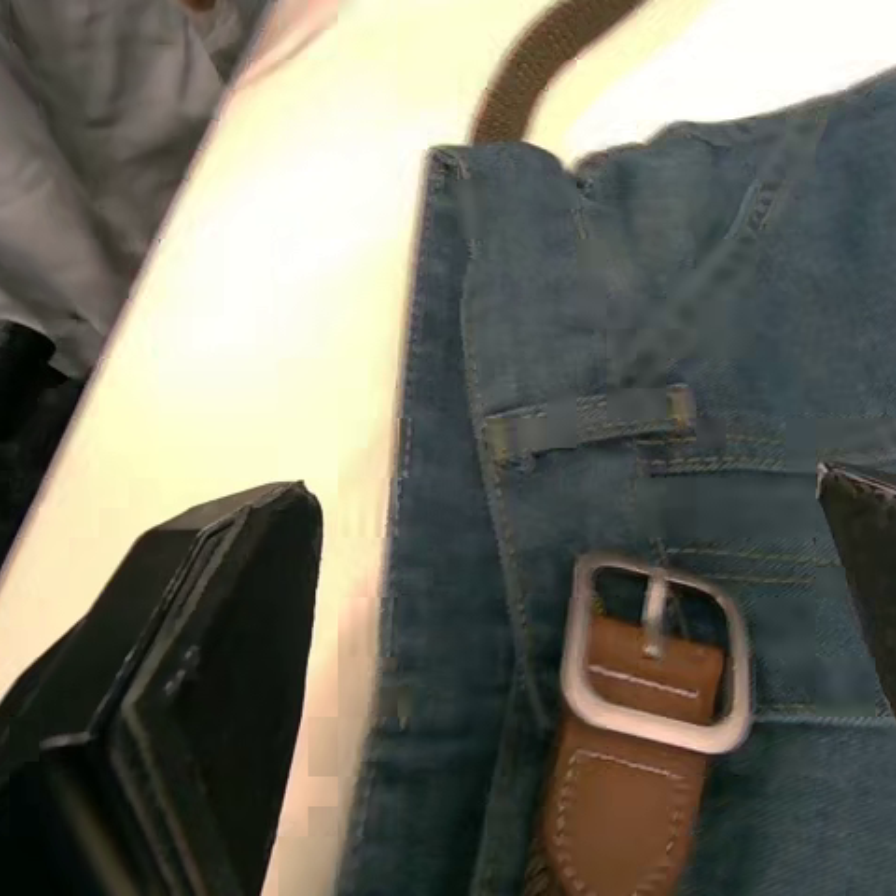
Does the buckle fit in 5cm of space side to side?

yes

what is distance of the strap located at (622, 794) to the camera
I need it in cm.

12.6

So how far away from us is the buckle in this picture, in cm?

12.6

Next, the distance between the buckle located at (714, 738) and the strap located at (622, 794). I need it in cm.

1.8

